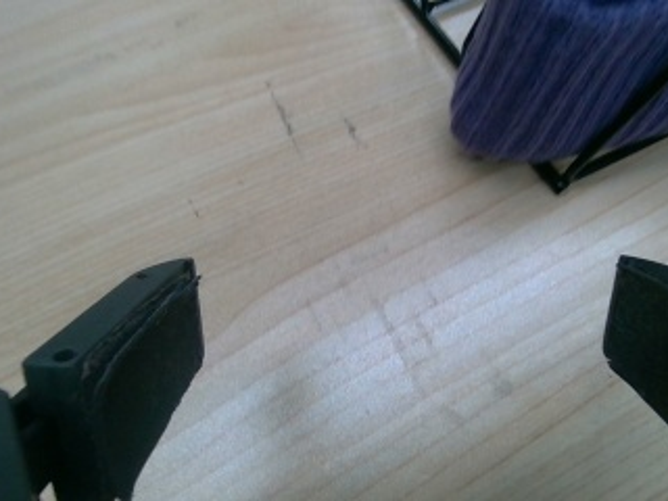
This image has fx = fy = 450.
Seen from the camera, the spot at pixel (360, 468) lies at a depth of 12.6 cm.
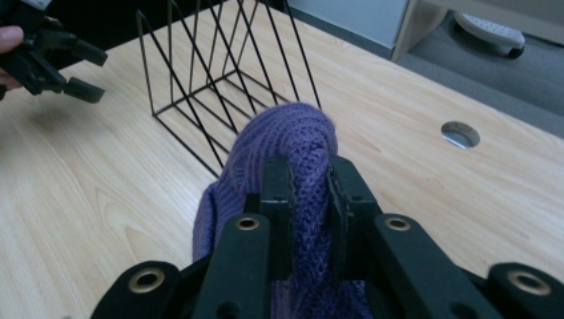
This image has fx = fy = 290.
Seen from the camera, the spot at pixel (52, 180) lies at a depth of 34.8 cm.
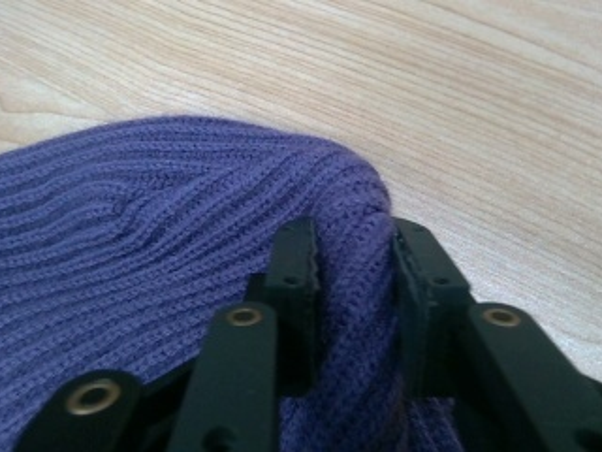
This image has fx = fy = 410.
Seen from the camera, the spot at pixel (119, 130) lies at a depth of 13.2 cm.
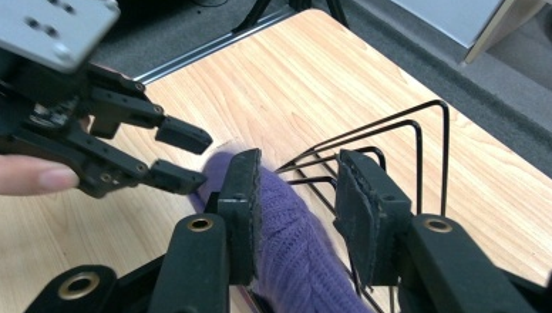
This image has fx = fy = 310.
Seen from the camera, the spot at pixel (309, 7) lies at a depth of 147.4 cm.
